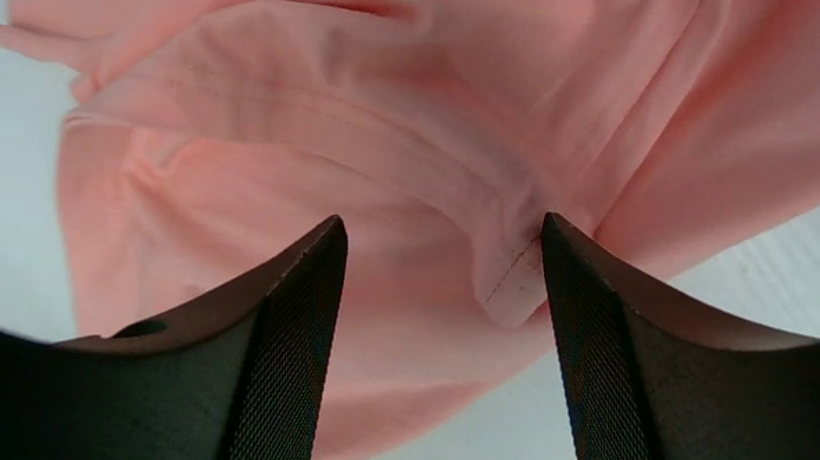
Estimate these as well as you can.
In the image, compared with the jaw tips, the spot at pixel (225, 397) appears lower.
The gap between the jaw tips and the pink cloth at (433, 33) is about 2.2 in.
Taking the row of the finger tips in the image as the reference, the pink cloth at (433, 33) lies above it.
